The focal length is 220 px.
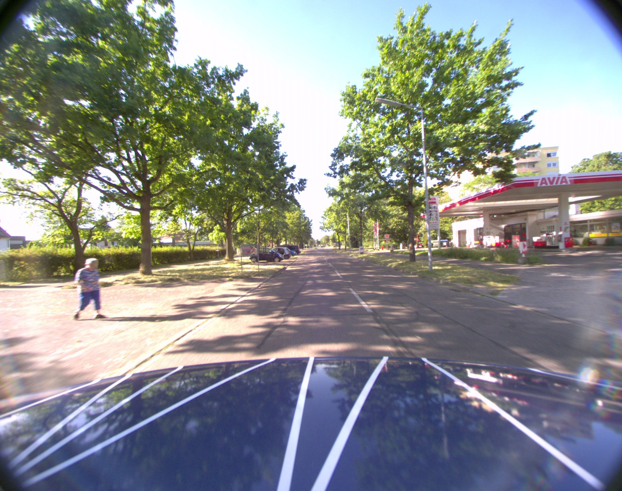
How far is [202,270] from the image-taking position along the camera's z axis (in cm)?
1610

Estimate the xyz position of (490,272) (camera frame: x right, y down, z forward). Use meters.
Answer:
(8.18, 1.14, 10.01)

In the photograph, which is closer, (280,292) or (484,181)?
(280,292)

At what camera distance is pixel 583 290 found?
6.52m

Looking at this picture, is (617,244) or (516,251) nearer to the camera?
(516,251)

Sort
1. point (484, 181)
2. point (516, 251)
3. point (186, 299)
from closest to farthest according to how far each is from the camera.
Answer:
point (186, 299) < point (516, 251) < point (484, 181)

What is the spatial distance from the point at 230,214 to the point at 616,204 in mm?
42037

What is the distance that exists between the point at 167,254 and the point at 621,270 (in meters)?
32.9

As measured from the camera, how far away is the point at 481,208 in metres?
24.9

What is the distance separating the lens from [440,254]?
20636mm

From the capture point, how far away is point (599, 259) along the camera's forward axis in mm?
12155

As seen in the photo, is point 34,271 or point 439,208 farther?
point 439,208

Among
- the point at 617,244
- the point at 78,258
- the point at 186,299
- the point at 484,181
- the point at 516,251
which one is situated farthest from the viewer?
the point at 484,181

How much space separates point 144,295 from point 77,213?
12680 millimetres

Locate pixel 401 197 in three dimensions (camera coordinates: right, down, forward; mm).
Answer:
(5975, -3358, 14566)

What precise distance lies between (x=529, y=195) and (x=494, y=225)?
15584 mm

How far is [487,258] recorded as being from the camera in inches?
586

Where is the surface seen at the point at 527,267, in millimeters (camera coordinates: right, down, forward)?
(11121, 1021, 11293)

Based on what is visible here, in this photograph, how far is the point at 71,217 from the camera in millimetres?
15430

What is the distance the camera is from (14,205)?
1361cm

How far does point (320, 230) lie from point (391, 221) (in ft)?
84.1

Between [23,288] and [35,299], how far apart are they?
4.61m

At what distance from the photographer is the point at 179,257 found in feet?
87.4
